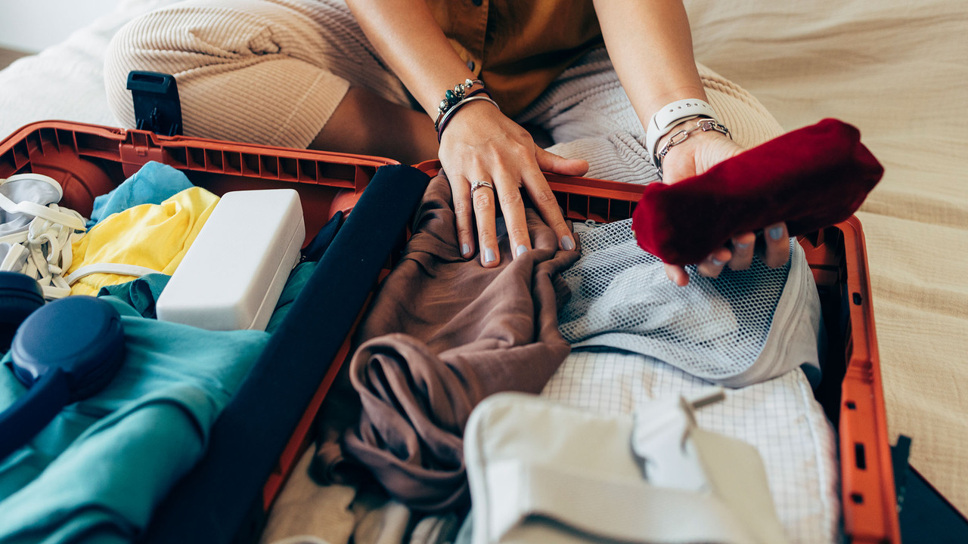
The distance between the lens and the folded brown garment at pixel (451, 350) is 60.4cm.
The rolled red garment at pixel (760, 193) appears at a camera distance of 55.6cm.
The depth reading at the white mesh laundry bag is 62.2cm.
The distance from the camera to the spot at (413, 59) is 91.9cm.
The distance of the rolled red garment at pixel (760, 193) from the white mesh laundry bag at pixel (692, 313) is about 11.6cm.
